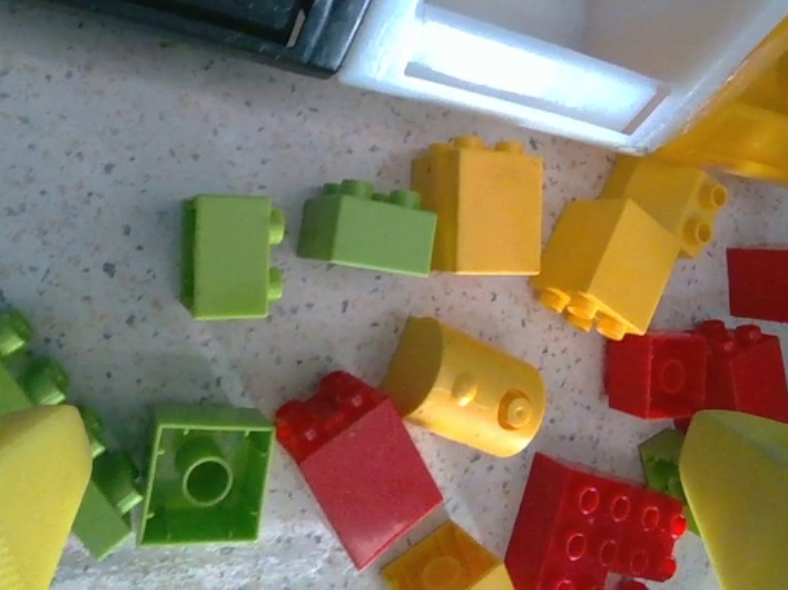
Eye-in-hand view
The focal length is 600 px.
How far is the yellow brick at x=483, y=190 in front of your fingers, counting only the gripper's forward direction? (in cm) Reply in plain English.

10.2cm from the fingertips.

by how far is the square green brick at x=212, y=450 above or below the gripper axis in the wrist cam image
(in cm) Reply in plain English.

Nudge it 5.7cm down.

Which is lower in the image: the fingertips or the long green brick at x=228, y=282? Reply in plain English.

The fingertips are lower in the image.

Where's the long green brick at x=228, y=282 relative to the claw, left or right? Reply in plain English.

left

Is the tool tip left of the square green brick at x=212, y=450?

No.

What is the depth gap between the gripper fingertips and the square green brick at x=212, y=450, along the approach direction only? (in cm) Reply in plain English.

4.8cm more.

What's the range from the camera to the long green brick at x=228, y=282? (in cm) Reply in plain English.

It's about 15.3cm away.

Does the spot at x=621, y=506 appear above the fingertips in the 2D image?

No.

